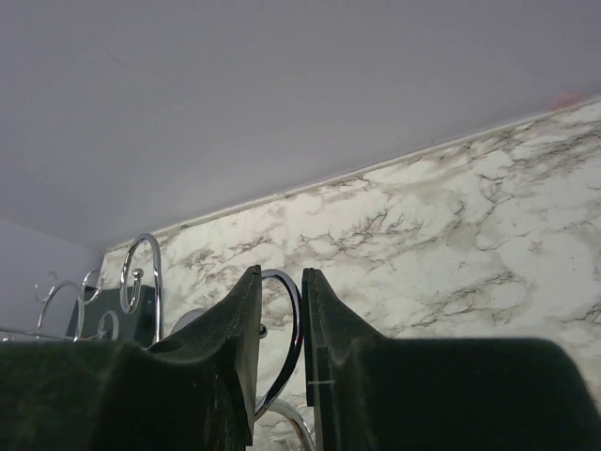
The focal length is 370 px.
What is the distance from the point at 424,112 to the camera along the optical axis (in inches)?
18.38

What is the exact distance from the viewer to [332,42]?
0.38m

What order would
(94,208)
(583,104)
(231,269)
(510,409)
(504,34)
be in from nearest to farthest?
(510,409)
(504,34)
(583,104)
(231,269)
(94,208)

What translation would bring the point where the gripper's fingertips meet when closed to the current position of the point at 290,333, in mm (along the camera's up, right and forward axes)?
(-135, -13, 392)

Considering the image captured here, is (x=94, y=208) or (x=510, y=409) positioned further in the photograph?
(x=94, y=208)

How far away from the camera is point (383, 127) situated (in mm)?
497

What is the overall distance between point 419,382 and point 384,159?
1.809 ft

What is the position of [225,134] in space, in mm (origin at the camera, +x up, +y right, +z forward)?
(135, -112, 533)

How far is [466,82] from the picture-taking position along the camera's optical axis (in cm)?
42.0

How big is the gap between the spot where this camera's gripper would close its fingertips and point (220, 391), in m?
0.09

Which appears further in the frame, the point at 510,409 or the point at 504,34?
the point at 504,34

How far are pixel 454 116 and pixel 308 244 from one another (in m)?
0.28

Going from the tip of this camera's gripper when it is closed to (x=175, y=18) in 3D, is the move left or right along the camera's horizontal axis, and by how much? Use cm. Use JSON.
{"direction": "left", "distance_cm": 12.4}

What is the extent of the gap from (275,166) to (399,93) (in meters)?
0.24

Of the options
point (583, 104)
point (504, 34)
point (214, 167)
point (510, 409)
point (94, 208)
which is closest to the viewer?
point (510, 409)

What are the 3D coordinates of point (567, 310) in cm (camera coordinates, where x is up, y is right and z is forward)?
(-8.2, 26.2, 36.1)

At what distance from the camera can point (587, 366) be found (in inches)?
13.25

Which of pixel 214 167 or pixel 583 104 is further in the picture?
pixel 214 167

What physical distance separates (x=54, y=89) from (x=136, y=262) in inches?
18.90

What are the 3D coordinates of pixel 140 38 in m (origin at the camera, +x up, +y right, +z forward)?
(0.204, -0.176, 0.392)

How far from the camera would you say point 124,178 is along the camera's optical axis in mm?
663

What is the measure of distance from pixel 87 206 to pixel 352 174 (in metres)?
0.57

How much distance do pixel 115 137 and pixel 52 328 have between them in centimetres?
60.5

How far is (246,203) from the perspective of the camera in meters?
0.71

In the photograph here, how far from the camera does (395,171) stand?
1.763 feet

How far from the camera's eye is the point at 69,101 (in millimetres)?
485

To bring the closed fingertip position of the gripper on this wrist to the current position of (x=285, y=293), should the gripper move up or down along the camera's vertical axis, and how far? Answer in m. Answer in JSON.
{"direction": "down", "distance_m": 0.082}
